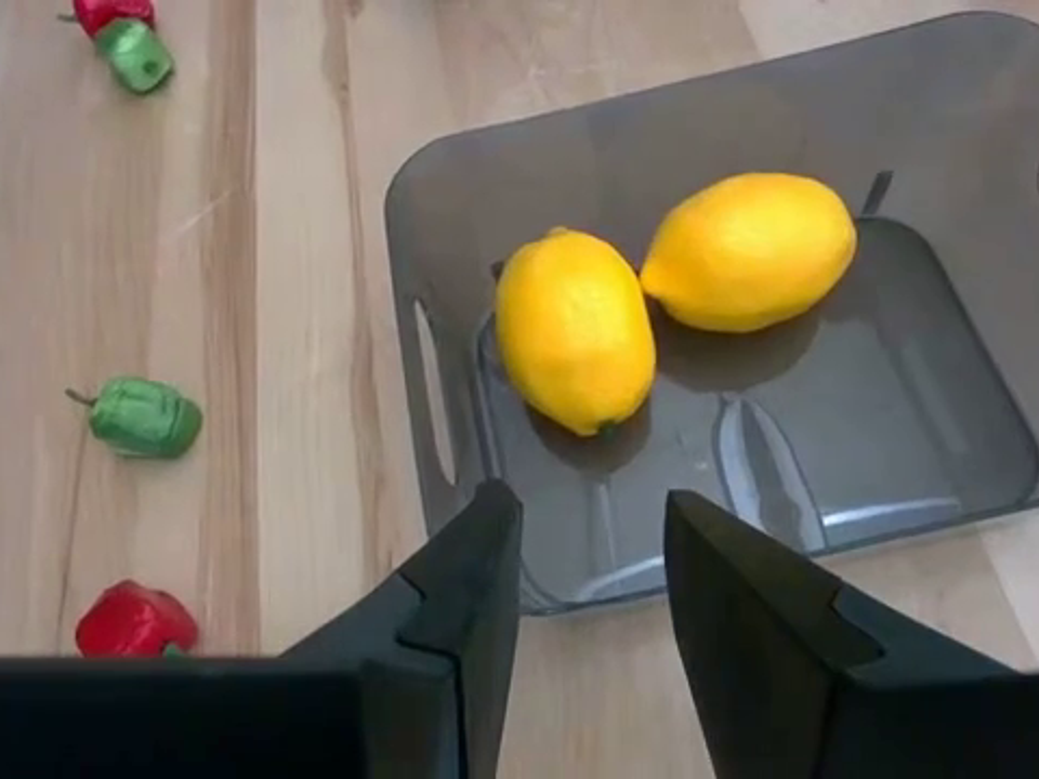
To line the lemon at column 576, row 342 up vertically with the green pepper at column 143, row 420 in the picture, must the lemon at column 576, row 342 slide to the left?
yes
To switch this shot from landscape to portrait, suppose you rotate it a quarter turn to the right, clockwise. Would the lemon at column 576, row 342 then sit above or below the green pepper at column 143, row 420?
below
